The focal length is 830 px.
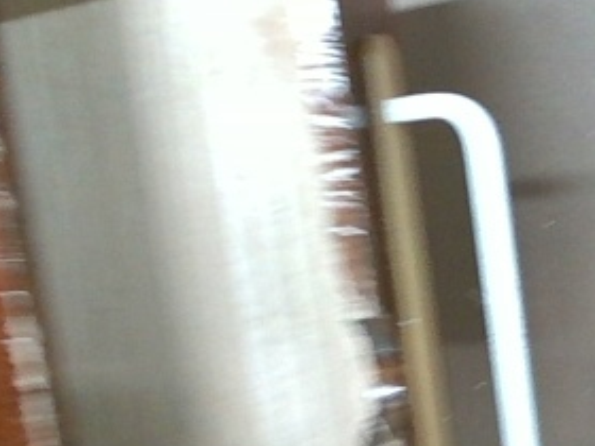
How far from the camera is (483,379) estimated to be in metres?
0.41

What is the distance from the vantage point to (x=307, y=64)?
0.750ft

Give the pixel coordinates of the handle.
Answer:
(498,342)

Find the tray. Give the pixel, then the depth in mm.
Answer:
(190, 364), 297 mm

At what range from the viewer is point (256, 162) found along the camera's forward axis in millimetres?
280

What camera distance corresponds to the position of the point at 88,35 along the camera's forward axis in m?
0.30

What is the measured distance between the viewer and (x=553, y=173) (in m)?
0.38

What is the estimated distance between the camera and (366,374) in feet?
0.75

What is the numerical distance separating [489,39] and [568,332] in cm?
14.6

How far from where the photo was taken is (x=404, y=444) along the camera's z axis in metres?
0.23

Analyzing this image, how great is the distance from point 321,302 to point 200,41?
9.8 cm

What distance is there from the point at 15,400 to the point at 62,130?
10.2cm

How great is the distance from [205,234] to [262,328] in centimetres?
3.8

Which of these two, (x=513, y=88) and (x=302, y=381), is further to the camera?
(x=513, y=88)

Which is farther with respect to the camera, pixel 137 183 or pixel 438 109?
pixel 137 183

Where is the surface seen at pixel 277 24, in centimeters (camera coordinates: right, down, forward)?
(-0.6, -6.5, 27.4)

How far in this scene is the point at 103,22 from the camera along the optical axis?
296 mm

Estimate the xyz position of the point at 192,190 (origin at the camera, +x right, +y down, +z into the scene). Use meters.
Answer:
(-0.036, -0.011, 0.290)

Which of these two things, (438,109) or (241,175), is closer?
(438,109)
